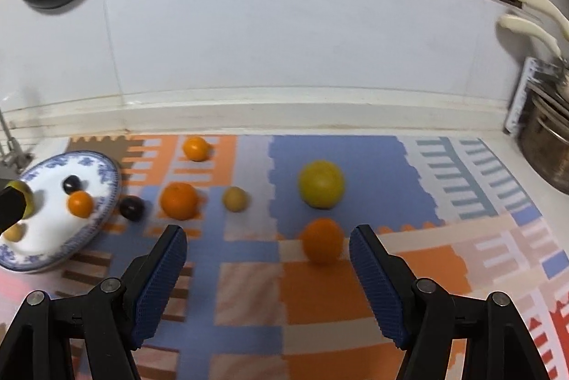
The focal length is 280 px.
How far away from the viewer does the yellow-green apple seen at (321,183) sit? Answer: about 27.1 cm
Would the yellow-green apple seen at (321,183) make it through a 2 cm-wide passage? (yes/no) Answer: no
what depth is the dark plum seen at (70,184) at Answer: about 29.0 cm
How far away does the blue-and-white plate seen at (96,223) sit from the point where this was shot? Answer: about 25.4 cm
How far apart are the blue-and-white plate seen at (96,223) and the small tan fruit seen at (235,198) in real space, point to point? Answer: about 15.5 cm
